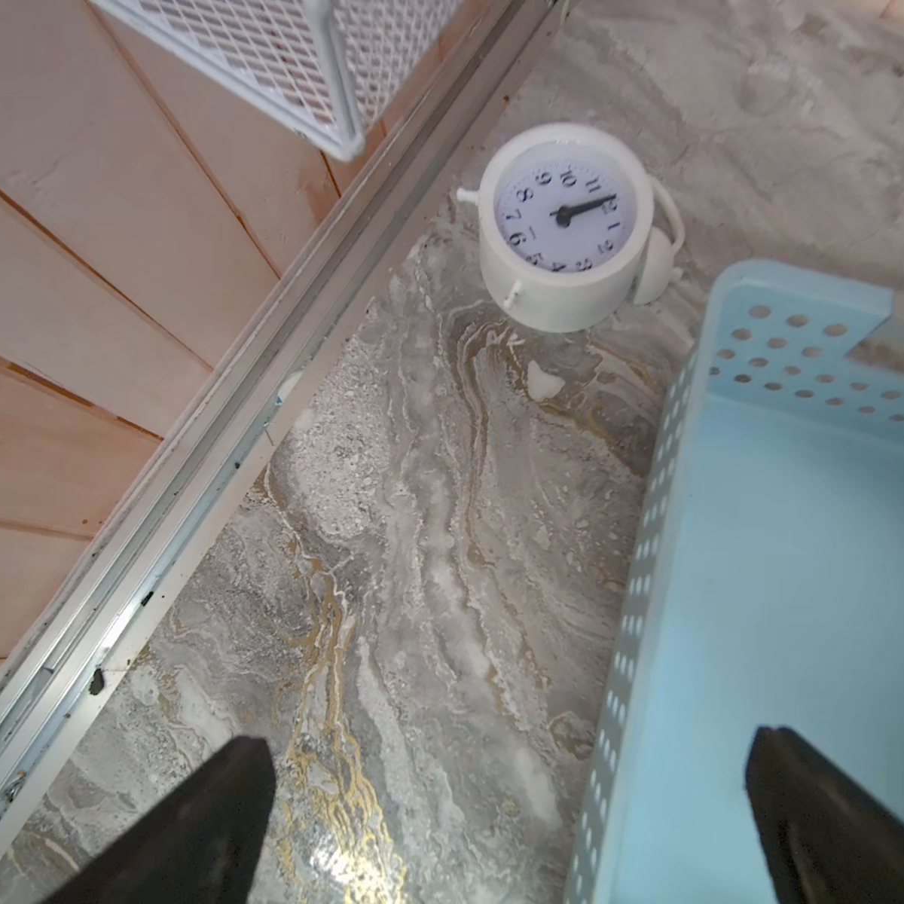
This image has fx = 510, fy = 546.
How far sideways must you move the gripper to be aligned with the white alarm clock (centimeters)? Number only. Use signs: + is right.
+3.2
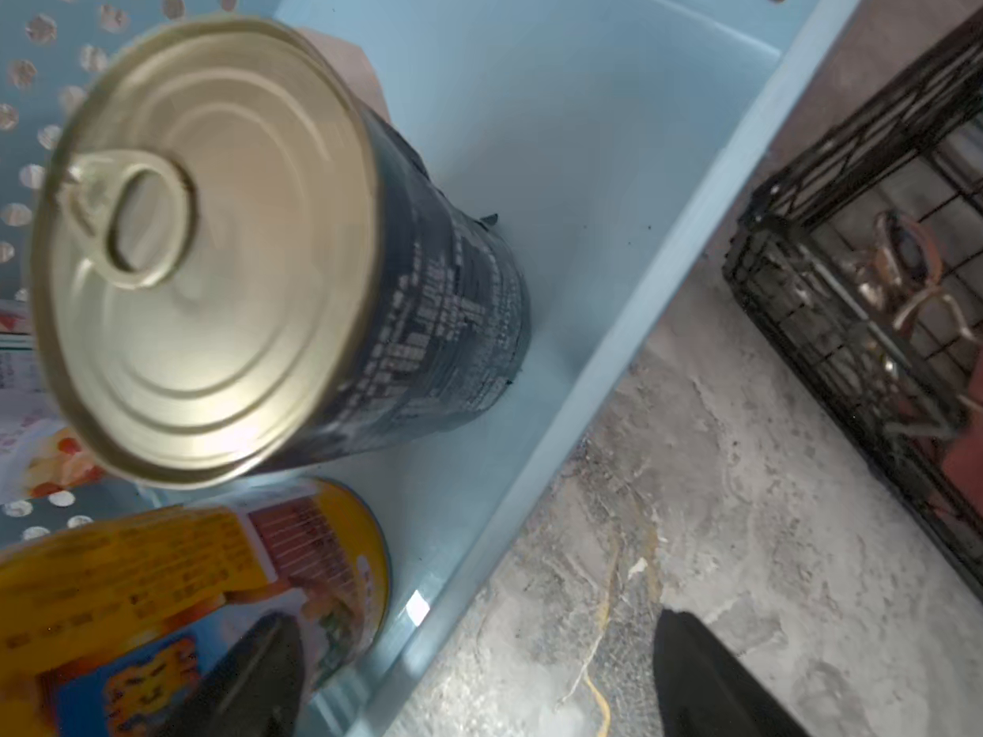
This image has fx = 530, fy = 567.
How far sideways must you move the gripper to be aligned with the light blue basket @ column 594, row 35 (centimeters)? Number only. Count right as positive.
+3.7
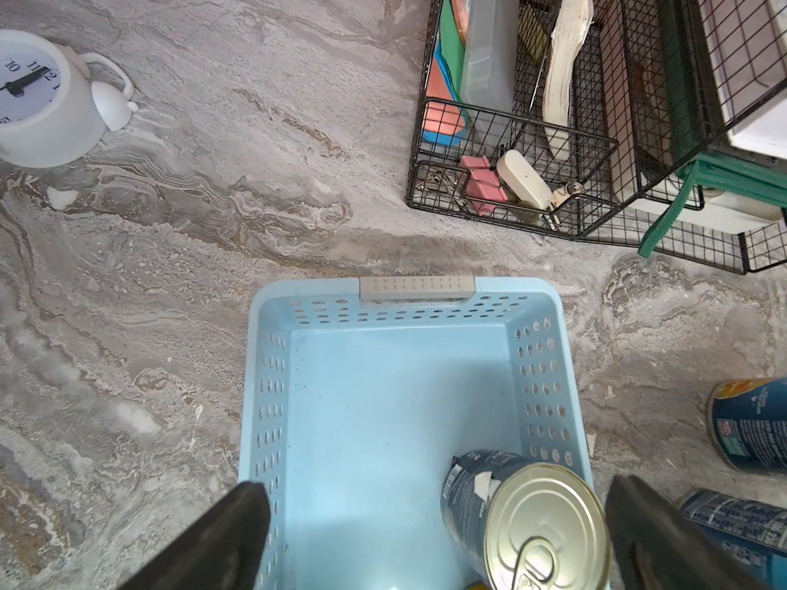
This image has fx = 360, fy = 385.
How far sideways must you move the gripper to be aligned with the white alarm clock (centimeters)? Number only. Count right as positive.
-31.8
